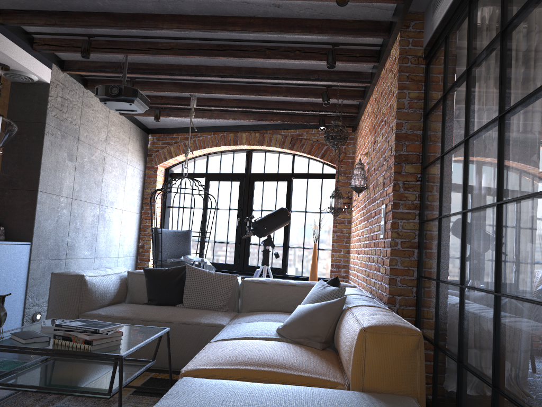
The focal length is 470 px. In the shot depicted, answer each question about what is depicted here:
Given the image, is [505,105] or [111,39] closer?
[505,105]

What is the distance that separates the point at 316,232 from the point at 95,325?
140 feet

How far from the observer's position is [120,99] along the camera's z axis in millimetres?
4267

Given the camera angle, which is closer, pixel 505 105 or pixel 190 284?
pixel 505 105

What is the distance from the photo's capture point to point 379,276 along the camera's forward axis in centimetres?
368

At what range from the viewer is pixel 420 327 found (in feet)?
10.3

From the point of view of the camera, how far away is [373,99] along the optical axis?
4.65 m

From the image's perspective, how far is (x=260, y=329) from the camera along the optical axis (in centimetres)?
298

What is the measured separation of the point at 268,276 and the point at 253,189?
132 cm

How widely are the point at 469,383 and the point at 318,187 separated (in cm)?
4306

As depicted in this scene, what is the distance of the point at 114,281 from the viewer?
4005mm

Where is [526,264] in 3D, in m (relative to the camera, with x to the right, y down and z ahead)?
(0.93, 0.21, 1.71)

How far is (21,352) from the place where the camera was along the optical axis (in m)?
2.19

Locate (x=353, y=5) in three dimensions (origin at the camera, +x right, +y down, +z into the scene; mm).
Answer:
(601, -1457, 3407)

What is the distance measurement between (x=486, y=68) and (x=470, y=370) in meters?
1.41

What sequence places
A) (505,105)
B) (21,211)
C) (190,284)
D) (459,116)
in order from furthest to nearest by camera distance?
(21,211) → (190,284) → (459,116) → (505,105)

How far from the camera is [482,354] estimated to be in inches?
81.1

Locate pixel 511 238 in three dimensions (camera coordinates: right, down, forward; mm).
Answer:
(943, 126, 1841)

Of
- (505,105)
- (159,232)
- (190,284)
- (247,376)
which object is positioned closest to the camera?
(505,105)

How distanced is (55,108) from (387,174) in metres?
3.39

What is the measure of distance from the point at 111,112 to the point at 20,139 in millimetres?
1644

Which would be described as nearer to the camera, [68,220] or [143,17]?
[143,17]

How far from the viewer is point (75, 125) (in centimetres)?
521
